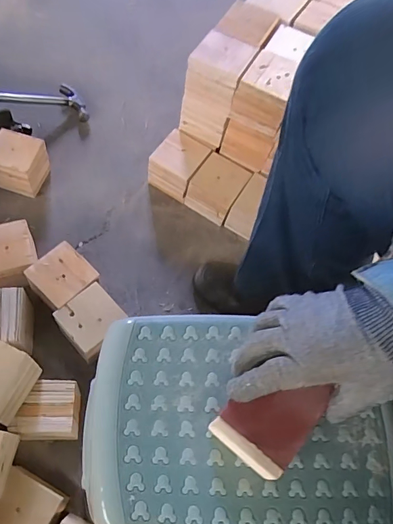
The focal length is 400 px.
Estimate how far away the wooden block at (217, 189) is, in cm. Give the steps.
Edge pixels: (231, 161), (199, 214)
Physical size ≈ 12.7 cm
Apparent size = √((231 − 199)² + (214 − 161)²) = 62 px
Distance from the camera = focal length × physical size / apparent size = 400 × 12.7 / 62 = 81.9 cm
